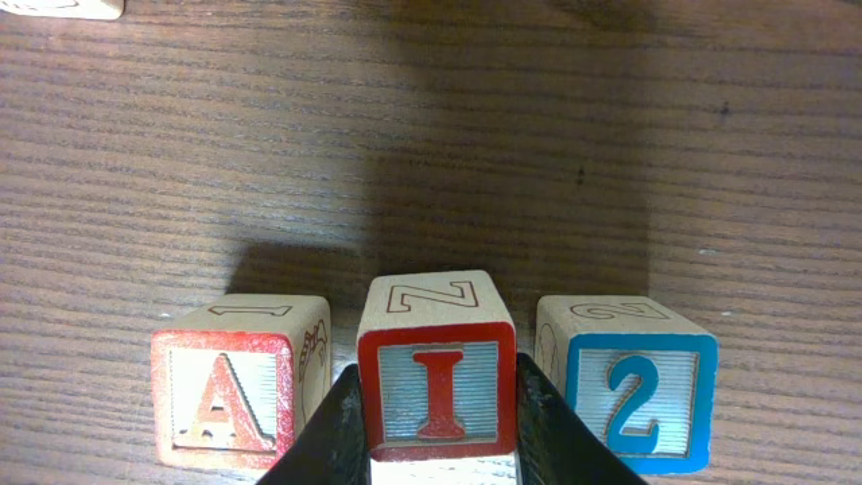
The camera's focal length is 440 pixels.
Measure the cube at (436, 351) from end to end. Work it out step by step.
Physical size ≈ 4.0 cm
Edge pixels: (432, 274), (443, 457)
Apparent size = √((443 − 432)² + (457 − 274)²) = 183 px
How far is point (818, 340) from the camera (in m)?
0.115
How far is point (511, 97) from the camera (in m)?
0.109
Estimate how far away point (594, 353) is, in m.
0.086
